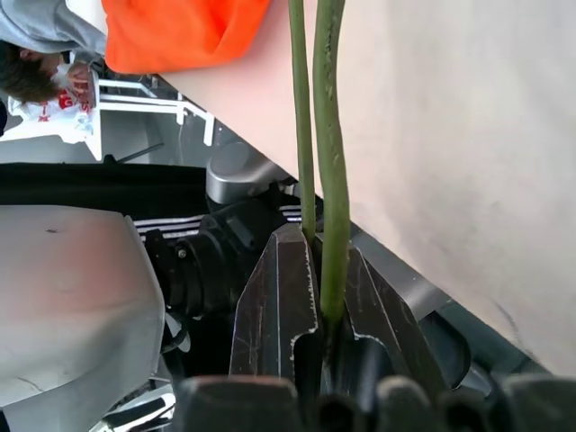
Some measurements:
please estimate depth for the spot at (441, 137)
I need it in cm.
I'd say 10.7 cm.
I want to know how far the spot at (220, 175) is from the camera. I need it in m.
0.438 m, roughly.
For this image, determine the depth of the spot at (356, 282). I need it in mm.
Its depth is about 70 mm.
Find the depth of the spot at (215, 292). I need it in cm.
I'd say 31.5 cm.
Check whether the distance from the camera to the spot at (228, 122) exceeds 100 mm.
Yep.
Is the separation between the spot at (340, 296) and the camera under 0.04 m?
Nope.
